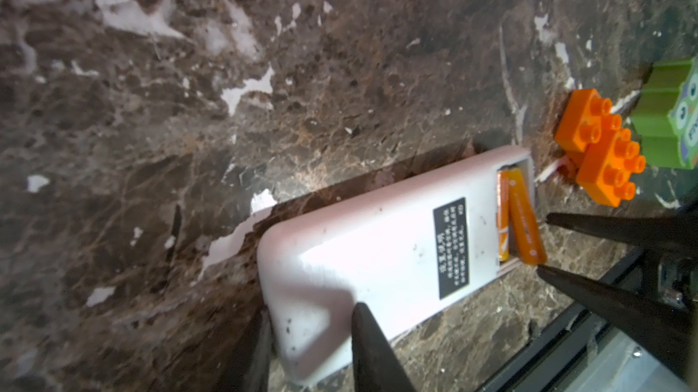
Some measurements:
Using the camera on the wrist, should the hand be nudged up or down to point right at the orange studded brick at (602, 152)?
Move the hand up.
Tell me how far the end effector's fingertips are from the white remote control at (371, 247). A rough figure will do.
About 3 cm straight-line.
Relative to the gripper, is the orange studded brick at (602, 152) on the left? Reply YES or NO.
NO
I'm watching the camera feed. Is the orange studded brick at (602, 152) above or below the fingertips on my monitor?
In the frame, the orange studded brick at (602, 152) is above the fingertips.
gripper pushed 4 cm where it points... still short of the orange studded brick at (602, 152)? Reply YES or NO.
YES
